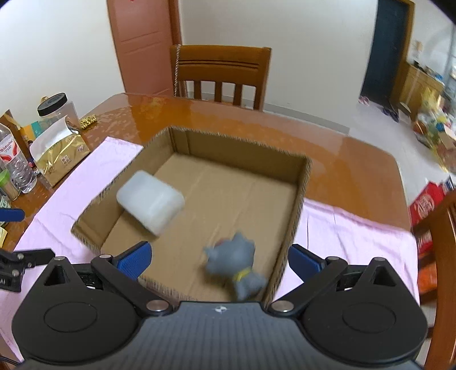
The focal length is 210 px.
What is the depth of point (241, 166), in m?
0.368
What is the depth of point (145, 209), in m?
0.263
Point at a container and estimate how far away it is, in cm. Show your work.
Pixel: (151, 202)
Opposite edges: (134, 218), (164, 181)
Span in the image = sqrt((164 - 134)^2 + (218 - 181)^2) = 48 px
True span ≈ 6.5 cm
Distance from the camera = focal length * true span / span in the image = 210 * 6.5 / 48 = 28.4 cm
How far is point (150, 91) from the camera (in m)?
1.756
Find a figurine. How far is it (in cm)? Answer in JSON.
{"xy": [236, 265], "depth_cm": 21.7}
